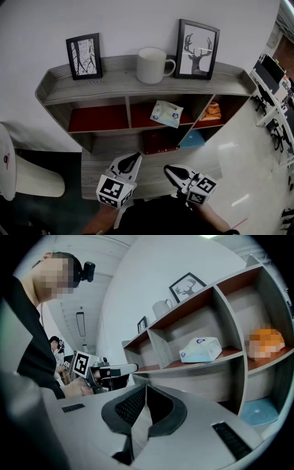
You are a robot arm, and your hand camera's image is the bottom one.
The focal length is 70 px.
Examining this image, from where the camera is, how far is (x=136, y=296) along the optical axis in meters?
0.523

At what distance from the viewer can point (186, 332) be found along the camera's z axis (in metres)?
0.323

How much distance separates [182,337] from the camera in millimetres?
341

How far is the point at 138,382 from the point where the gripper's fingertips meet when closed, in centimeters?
48.8

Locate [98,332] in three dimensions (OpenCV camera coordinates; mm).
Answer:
(-1765, -661, 2179)

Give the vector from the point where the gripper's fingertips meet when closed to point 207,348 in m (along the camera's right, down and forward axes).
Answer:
(0.179, -0.062, 0.055)

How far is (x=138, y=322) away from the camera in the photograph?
56.0 cm

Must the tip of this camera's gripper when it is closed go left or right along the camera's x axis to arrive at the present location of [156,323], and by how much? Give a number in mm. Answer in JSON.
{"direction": "right", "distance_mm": 48}

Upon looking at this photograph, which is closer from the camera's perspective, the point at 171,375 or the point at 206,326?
the point at 206,326

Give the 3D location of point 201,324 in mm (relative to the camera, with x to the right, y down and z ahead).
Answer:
(252, -124, 260)

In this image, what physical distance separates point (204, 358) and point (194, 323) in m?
0.201

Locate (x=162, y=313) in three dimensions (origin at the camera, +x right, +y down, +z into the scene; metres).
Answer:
(0.066, -0.168, 0.290)

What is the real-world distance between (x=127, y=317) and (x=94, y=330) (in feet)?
8.798

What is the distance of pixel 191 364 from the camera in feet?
0.700

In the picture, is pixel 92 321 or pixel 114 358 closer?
pixel 114 358

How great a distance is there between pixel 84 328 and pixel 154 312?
3.031 m

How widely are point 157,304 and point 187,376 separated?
415 mm

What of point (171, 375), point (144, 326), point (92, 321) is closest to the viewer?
point (171, 375)

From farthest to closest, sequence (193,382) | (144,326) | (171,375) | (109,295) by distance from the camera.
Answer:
(109,295) > (144,326) > (171,375) > (193,382)

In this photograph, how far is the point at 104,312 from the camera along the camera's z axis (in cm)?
134.1

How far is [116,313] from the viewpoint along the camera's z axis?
859 mm

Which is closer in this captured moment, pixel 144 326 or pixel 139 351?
pixel 144 326

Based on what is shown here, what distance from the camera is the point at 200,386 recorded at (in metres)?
0.300

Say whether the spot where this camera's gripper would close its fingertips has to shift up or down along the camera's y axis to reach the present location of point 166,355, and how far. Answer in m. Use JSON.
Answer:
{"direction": "up", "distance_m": 0.030}

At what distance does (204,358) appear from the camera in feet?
0.565

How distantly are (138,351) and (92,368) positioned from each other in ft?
1.574

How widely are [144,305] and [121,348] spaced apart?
1.933ft
